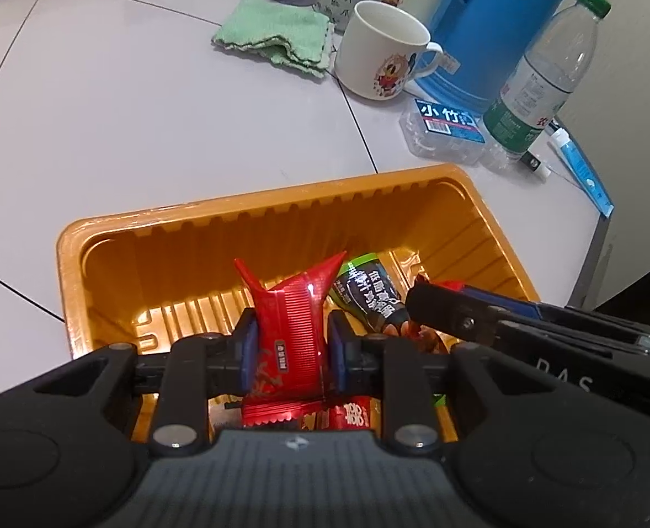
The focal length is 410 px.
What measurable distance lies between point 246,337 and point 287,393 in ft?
0.093

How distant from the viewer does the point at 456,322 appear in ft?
0.563

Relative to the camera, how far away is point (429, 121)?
374 millimetres

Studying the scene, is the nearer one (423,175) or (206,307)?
(206,307)

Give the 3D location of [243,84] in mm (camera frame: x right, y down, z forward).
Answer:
(-78, -172, 365)

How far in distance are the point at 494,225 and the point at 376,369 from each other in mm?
210

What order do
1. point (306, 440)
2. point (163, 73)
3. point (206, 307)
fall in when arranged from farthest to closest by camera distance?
point (163, 73) > point (206, 307) > point (306, 440)

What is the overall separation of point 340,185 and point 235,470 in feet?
0.675

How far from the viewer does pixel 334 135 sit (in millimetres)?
368

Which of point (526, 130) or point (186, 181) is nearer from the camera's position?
point (186, 181)

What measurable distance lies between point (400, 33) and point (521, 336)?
37.0 centimetres

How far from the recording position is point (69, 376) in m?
0.078

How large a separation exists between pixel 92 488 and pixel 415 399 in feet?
0.193

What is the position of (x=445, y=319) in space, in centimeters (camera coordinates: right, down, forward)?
(5.3, 2.5, 17.8)

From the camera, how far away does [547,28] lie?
0.297 meters

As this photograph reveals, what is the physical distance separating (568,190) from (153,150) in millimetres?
492

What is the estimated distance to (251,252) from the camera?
0.244 metres

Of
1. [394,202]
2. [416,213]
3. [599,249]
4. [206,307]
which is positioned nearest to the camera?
[206,307]

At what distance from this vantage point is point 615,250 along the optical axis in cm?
94.0

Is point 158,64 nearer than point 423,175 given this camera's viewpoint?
No

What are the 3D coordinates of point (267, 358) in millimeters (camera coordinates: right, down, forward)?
(-19, 32, 136)

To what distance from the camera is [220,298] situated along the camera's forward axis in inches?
10.06

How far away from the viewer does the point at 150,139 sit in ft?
0.981
